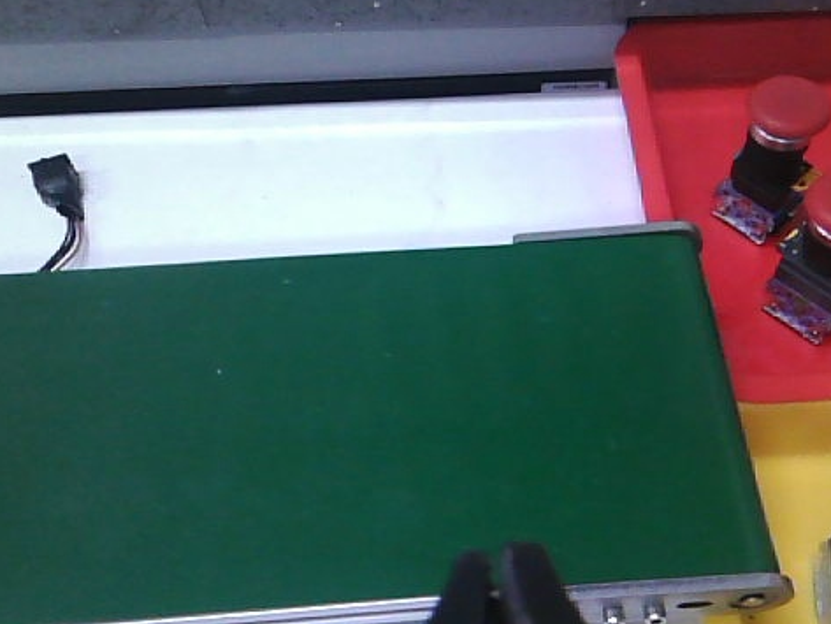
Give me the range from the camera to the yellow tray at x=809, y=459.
~37.8 cm
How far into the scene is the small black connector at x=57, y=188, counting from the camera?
~46.0 cm
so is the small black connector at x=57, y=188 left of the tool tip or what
Yes
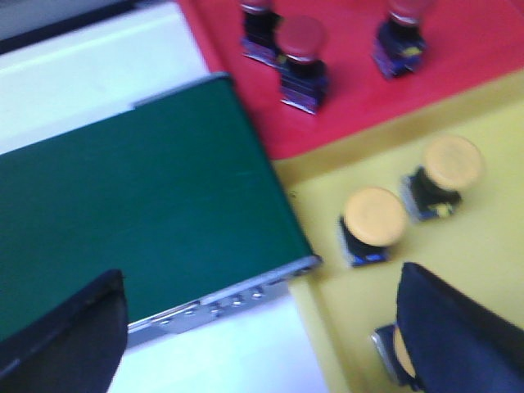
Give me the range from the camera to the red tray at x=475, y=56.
~37.9 cm
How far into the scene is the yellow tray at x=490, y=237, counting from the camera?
~31.6 cm
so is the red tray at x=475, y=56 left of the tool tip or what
No
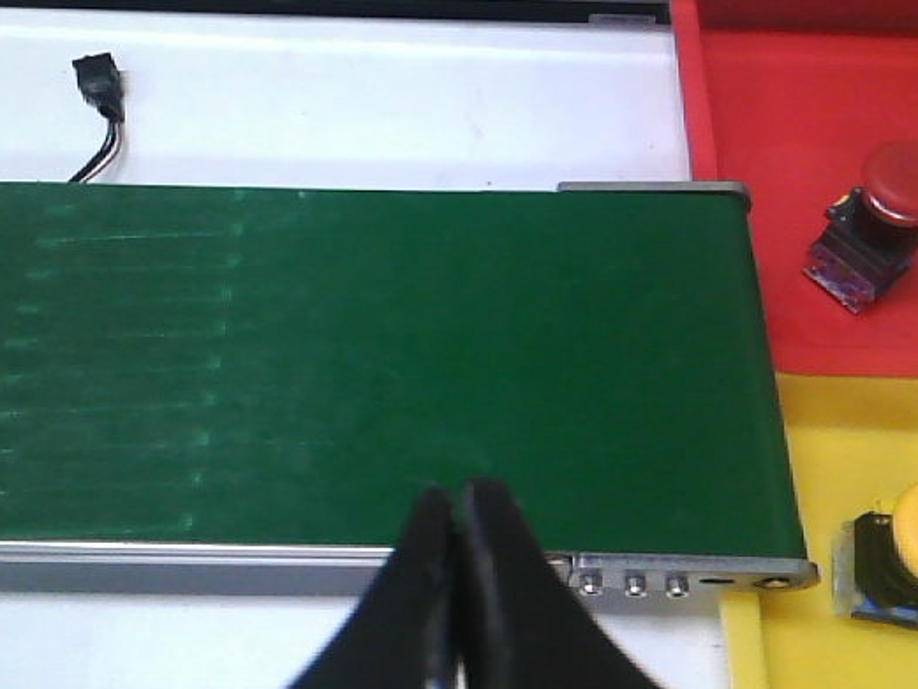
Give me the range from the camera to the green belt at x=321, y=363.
~31.9 cm
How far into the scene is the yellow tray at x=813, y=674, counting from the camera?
~32.8 cm
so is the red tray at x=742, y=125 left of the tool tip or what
No
